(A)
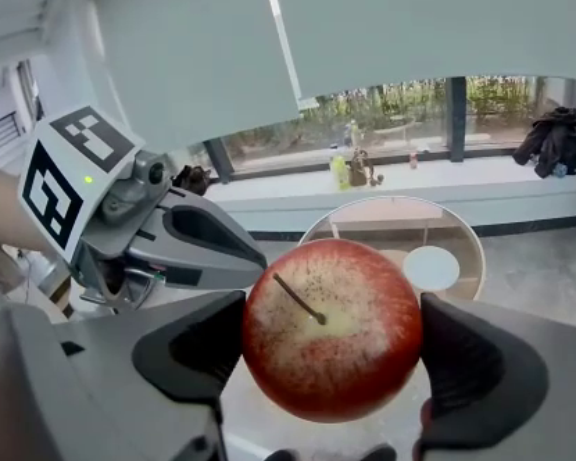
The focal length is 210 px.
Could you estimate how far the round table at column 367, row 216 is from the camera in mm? 819
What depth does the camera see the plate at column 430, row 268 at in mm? 508
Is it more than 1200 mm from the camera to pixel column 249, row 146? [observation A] Yes
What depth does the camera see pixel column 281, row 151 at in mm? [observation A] 1444
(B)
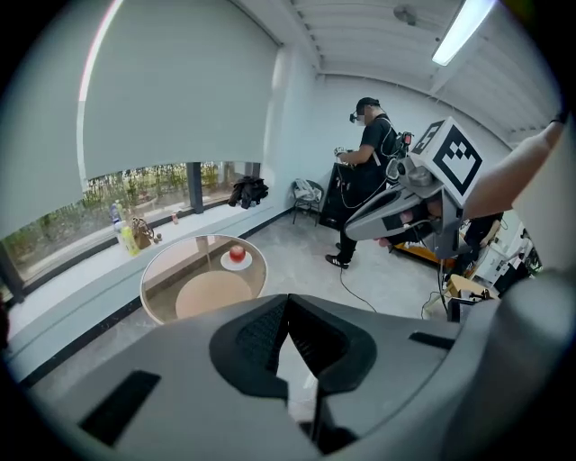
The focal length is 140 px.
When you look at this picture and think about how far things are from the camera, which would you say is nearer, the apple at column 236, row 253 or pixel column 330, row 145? apple at column 236, row 253
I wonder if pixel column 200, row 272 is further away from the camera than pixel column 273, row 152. No
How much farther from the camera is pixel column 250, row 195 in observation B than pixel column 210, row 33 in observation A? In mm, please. 620
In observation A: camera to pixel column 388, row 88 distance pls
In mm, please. 890
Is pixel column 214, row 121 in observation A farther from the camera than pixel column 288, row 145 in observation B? No
